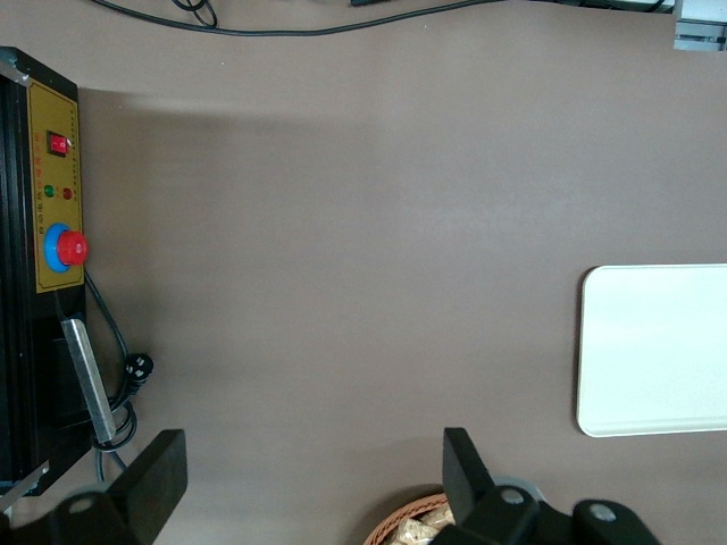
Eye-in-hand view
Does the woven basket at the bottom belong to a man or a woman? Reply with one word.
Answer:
Unknown
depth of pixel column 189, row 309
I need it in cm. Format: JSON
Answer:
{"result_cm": 58.0}
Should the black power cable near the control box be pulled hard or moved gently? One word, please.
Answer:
Gently
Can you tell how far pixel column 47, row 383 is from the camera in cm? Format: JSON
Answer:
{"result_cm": 46.6}
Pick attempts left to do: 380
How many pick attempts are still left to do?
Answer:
380 pick attempts
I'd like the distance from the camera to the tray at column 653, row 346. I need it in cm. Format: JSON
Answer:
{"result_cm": 65.6}
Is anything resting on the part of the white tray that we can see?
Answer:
No, the visible part of the white tray is empty.
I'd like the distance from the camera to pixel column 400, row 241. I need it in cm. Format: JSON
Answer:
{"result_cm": 60.1}
